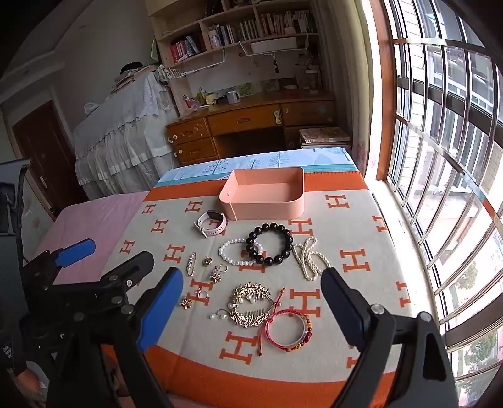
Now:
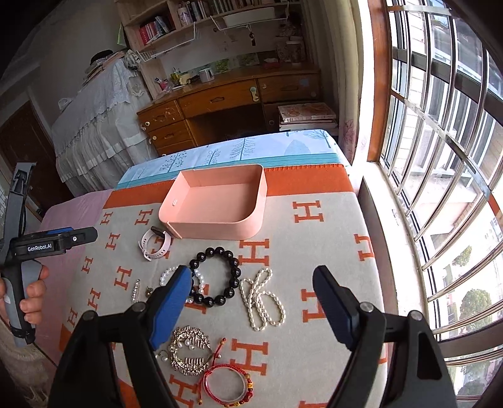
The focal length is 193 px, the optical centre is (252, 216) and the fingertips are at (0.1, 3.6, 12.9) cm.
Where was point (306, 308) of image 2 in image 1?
[344, 263]
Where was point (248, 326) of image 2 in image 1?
[302, 278]
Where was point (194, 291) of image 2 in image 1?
[255, 254]
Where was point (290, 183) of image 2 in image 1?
[321, 183]
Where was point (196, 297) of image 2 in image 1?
[258, 258]
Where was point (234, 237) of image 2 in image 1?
[283, 217]
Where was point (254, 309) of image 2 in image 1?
[306, 264]
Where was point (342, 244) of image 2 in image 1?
[364, 222]
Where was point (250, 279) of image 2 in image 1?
[300, 244]
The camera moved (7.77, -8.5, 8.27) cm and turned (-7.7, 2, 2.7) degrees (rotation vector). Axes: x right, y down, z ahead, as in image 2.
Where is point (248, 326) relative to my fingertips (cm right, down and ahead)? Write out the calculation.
Same point in image 1: (302, 278)
Lens distortion: too large to triangulate
Depth by eye ≈ 21.5 cm
Right of the camera ≈ -0.5 cm
Down from the camera ≈ 14.0 cm
From the fingertips = (right, down, depth) - fingertips = (-0.5, 14.0, 21.5) - (0.1, 3.6, 12.9) = (-0.6, 10.4, 8.6) cm
If I closed now, would that point be between the fingertips? no
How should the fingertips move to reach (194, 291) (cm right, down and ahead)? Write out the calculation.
Same point in image 1: (255, 254)
Lens distortion: too large to triangulate
Depth by eye ≈ 24.6 cm
Right of the camera ≈ -8.1 cm
Down from the camera ≈ 10.6 cm
From the fingertips = (right, down, depth) - fingertips = (-8.1, 10.6, 24.6) - (0.1, 3.6, 12.9) = (-8.2, 7.0, 11.7) cm
If I closed now, would that point be between the fingertips? no
